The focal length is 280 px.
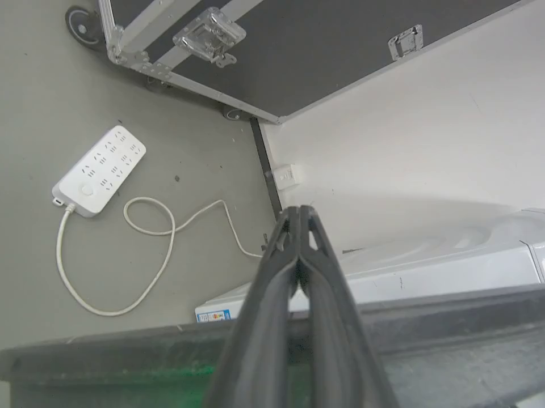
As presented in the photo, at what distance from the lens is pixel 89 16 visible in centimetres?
79.5

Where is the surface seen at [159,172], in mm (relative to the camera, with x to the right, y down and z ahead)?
(-324, -91, 832)

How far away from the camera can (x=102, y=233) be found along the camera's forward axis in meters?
0.65

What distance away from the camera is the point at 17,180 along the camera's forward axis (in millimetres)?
559

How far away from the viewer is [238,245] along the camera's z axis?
0.99 m

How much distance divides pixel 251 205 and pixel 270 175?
0.797ft

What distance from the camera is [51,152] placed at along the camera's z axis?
62.5cm

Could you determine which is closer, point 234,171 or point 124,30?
point 124,30

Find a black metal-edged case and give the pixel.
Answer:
(293, 51)

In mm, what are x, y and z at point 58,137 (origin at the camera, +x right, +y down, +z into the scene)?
(-471, -146, 644)

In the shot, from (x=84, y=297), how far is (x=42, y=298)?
0.230 ft

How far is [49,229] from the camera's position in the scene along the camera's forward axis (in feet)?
1.89

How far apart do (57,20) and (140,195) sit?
498 mm

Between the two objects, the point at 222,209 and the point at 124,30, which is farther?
the point at 222,209

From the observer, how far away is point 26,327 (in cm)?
49.7

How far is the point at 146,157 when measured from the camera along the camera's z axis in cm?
81.2

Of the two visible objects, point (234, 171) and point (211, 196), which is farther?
point (234, 171)

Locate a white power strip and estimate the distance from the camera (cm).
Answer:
(100, 178), 67.0 cm

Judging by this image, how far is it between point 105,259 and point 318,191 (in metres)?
0.82
